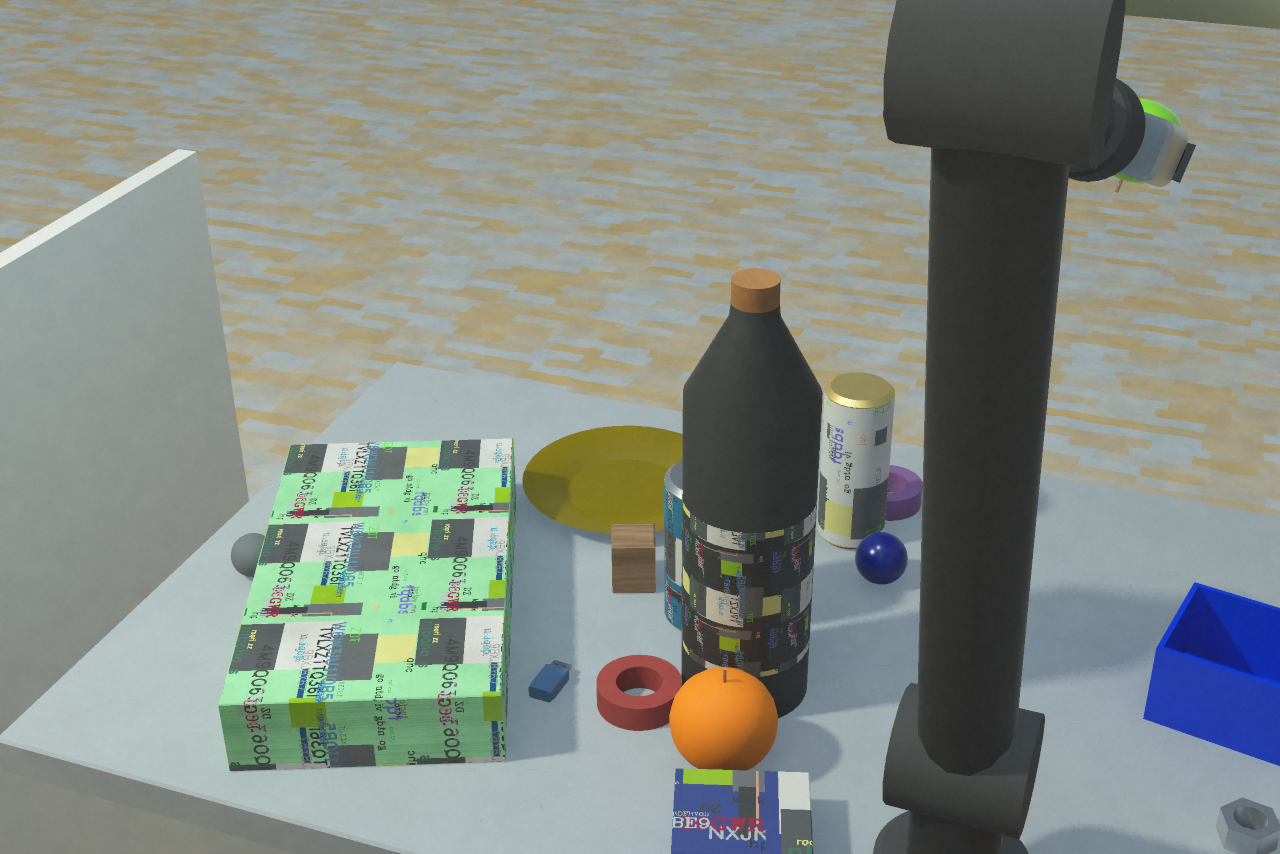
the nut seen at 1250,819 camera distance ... 1.02 metres
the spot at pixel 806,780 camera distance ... 1.03 metres
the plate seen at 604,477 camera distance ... 1.39 metres
